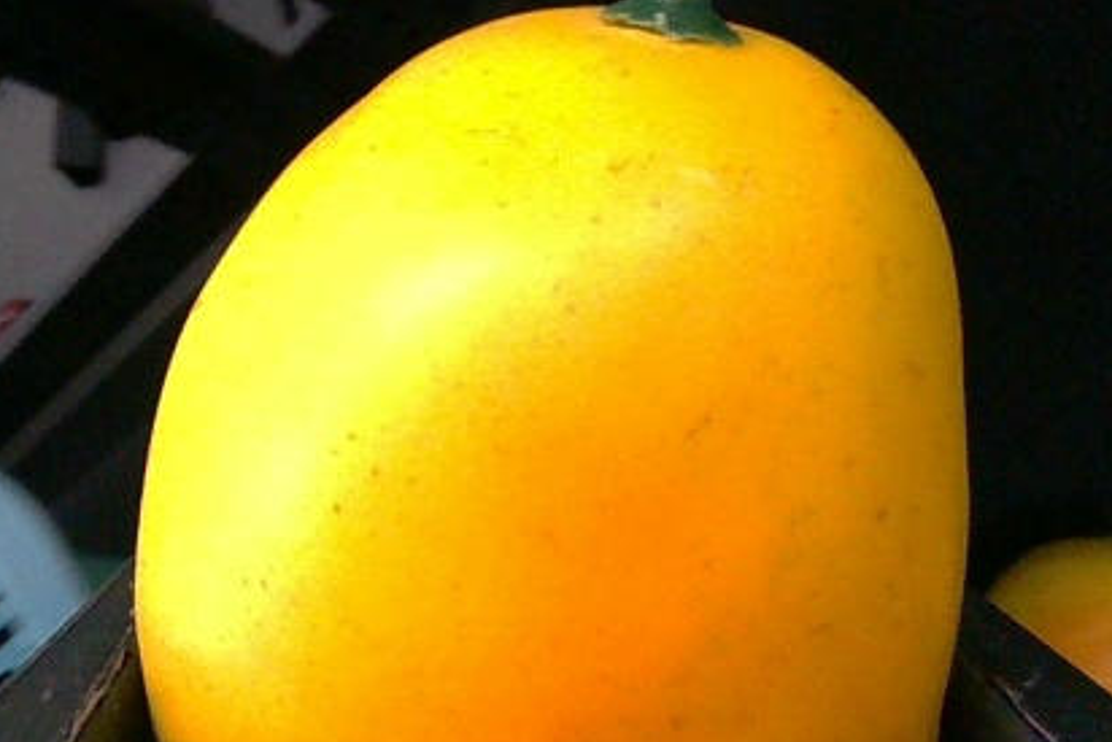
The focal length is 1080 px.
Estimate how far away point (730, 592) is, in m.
0.063
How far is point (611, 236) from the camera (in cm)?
6.3
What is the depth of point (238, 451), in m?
0.069
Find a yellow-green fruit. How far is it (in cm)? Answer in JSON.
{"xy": [557, 516], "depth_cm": 6.2}
